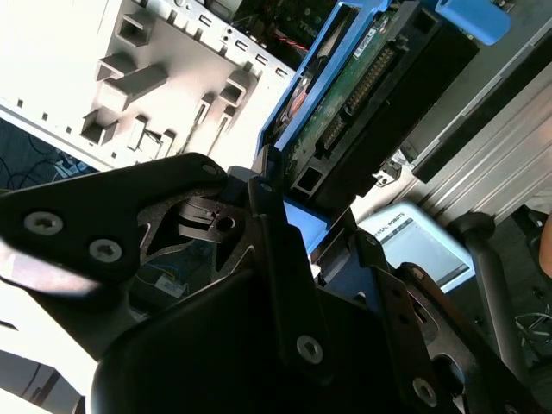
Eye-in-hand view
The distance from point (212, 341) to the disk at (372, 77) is 9.7 centimeters.
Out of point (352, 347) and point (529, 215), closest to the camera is point (352, 347).
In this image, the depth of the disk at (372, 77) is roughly 11.6 centimeters.
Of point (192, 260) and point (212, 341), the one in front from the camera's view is point (212, 341).
